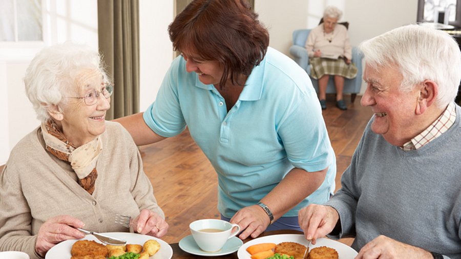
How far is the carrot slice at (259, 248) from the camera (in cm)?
141.6
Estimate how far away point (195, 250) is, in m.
1.423
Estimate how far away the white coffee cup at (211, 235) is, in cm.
138.3
